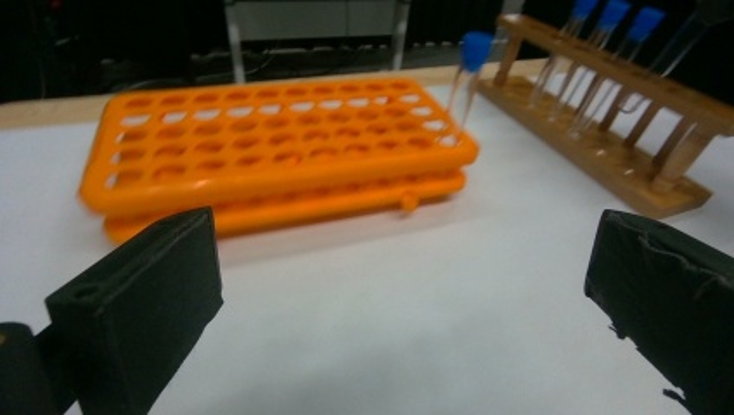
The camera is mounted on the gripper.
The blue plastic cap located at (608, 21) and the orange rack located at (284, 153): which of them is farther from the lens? The blue plastic cap.
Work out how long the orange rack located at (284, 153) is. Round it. 24 cm.
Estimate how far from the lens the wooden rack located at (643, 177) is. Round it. 31 cm.
